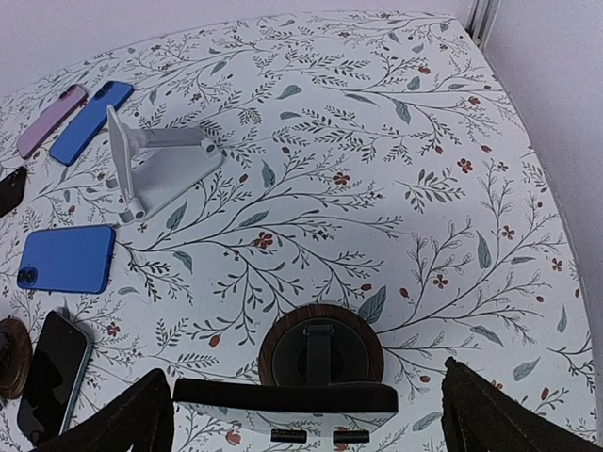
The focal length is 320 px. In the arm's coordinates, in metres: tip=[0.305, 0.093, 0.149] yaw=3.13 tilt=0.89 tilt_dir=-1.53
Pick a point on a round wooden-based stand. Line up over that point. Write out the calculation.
Round wooden-based stand: pixel (327, 336)
Where the gripper would land: (307, 388)
Gap right in the picture: about 0.007 m
Gap up in the picture: about 0.028 m
Picture right, in the arm's axes = (cos(yaw), sin(yaw)) = (cos(3.13), sin(3.13)) = (-1.000, 0.012)
Picture up, in the arm's axes = (-sin(yaw), cos(yaw)) = (-0.012, -1.000)
Move = gap right * picture right + gap up * picture up = 0.007 * (-1.000, 0.012) + 0.028 * (-0.012, -1.000) = (-0.007, -0.028) m
Target = tip + move = (0.305, 0.093) + (-0.007, -0.028) = (0.298, 0.065) m
Distance to move = sqrt((-0.007)^2 + (-0.028)^2) = 0.029 m
Lined up already (within 0.02 m)? 0.029 >= 0.02, so no
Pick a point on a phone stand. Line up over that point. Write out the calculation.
Phone stand: pixel (187, 155)
Where the gripper would land: (307, 388)
Gap right in the picture: about -0.128 m
Gap up in the picture: about 0.208 m
Picture right, in the arm's axes = (cos(yaw), sin(yaw)) = (cos(3.13), sin(3.13)) = (-1.000, 0.012)
Picture up, in the arm's axes = (-sin(yaw), cos(yaw)) = (-0.012, -1.000)
Move = gap right * picture right + gap up * picture up = -0.128 * (-1.000, 0.012) + 0.208 * (-0.012, -1.000) = (0.126, -0.210) m
Target = tip + move = (0.305, 0.093) + (0.126, -0.210) = (0.431, -0.117) m
Distance to move = sqrt(0.126^2 + (-0.210)^2) = 0.245 m
Lined up already (within 0.02 m)? 0.245 >= 0.02, so no
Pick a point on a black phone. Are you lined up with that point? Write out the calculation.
Black phone: pixel (61, 355)
Where the gripper would land: (307, 388)
Gap right in the picture: about -0.241 m
Gap up in the picture: about -0.003 m
Picture right, in the arm's axes = (cos(yaw), sin(yaw)) = (cos(3.13), sin(3.13)) = (-1.000, 0.012)
Picture up, in the arm's axes = (-sin(yaw), cos(yaw)) = (-0.012, -1.000)
Move = gap right * picture right + gap up * picture up = -0.241 * (-1.000, 0.012) + (-0.003) * (-0.012, -1.000) = (0.241, 0.000) m
Target = tip + move = (0.305, 0.093) + (0.241, 0.000) = (0.546, 0.093) m
Distance to move = sqrt(0.241^2 + 0.000^2) = 0.241 m
Lined up (within 0.02 m)? 0.241 >= 0.02, so no
